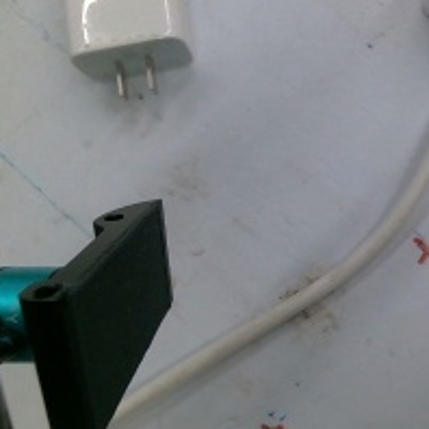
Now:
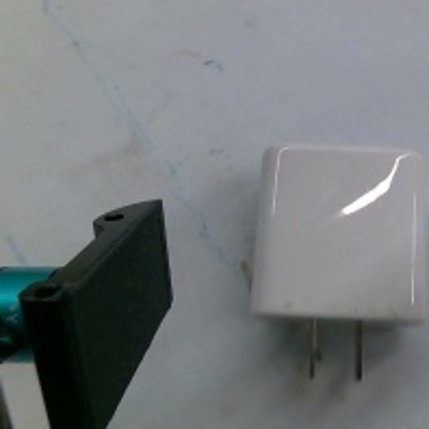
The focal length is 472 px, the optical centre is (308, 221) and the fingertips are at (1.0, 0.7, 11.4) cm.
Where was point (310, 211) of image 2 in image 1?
out of view
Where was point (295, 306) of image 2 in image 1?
[92, 44]
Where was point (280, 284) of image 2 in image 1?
[80, 35]
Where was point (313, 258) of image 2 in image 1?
[98, 14]
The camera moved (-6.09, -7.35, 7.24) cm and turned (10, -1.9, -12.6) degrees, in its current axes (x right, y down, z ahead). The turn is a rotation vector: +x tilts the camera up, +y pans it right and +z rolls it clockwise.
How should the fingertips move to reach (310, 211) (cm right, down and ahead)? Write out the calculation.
Match in image 1: out of view, so can't triangulate
Depth: about 13.0 cm
Right of the camera = (x - centre x) * depth / focal length = (310 - 308) * 13.0 / 472 = 0.1 cm
Down from the camera = (y - centre y) * depth / focal length = (211 - 221) * 13.0 / 472 = -0.3 cm
From the fingertips = (right, down, depth) - fingertips = (0.1, -0.3, 13.0) - (1.0, 0.7, 11.4) = (-0.9, -1.0, 1.6) cm
Is that point where the fingertips would close? no
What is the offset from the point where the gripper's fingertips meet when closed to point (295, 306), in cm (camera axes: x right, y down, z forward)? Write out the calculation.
Match in image 1: (92, 44)
Lens distortion: small
With the camera's turn undone = (92, 44) rotated by (-10, 1.9, 12.6) degrees = (154, 97)
Disparity in y = 97 - 306 = -209 px
Pixels from centre = 97 - 221 = -124 px
Depth = (focal length * move down - pixels from centre * move ahead) / disparity = (472 * (-7.35) - (-124) * 7.24) / (-209) = (-3469.2 - (-897.76)) / (-209) = -2571.44 / (-209) = 12.3 cm
Right of the camera = (x - centre x) * depth / focal length = (295 - 308) * 12.3 / 472 = -0.3 cm
Down from the camera = (y - centre y) * depth / focal length = (306 - 221) * 12.3 / 472 = 2.2 cm
From the fingertips = (right, down, depth) - fingertips = (-0.3, 2.2, 12.3) - (1.0, 0.7, 11.4) = (-1.3, 1.5, 0.9) cm
Is that point where the fingertips would close? maybe
